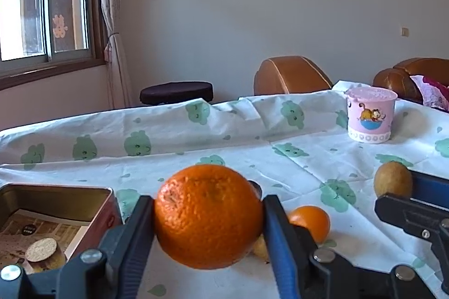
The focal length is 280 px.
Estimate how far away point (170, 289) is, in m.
0.187
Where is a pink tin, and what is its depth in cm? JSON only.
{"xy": [370, 105], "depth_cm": 41.7}
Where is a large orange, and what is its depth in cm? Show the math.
Position in the image: (207, 207)
Endpoints: (154, 216), (262, 216)
Span in pixels = 262 − 154 = 108 px
Physical span ≈ 4.2 cm
Depth = focal length × physical span / span in pixels = 280 × 4.2 / 108 = 10.9 cm
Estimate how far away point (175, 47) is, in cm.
255.1
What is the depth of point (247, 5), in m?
2.382
